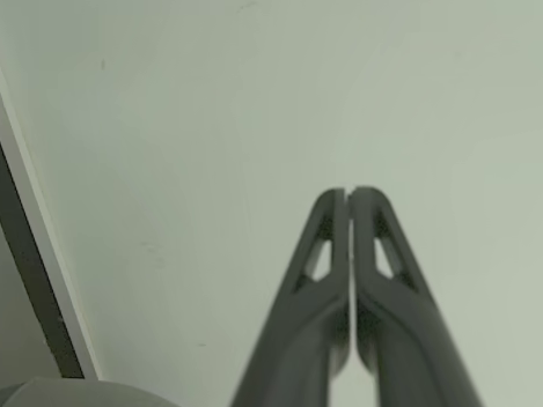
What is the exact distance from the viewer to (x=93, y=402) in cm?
70.4

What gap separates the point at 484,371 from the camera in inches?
35.95

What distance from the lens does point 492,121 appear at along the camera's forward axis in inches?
25.92

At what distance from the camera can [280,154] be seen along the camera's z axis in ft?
2.39

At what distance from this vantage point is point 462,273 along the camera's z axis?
2.628 ft

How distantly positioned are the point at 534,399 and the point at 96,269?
751 millimetres

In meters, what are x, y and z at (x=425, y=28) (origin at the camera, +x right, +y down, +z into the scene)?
(0.173, -0.197, 0.605)

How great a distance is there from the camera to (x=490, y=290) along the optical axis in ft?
2.67

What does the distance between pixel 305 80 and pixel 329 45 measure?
0.173 ft

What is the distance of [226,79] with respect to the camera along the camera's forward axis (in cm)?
67.6

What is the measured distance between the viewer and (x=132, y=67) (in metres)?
0.69

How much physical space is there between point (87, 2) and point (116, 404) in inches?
18.51

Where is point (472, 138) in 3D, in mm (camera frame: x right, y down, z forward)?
(251, -81, 675)

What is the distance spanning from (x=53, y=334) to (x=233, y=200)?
1.396 feet

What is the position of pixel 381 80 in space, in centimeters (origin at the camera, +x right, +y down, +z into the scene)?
(13.1, -14.6, 64.9)

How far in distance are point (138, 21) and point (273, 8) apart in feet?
0.52

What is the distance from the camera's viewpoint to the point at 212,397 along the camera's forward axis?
3.403ft
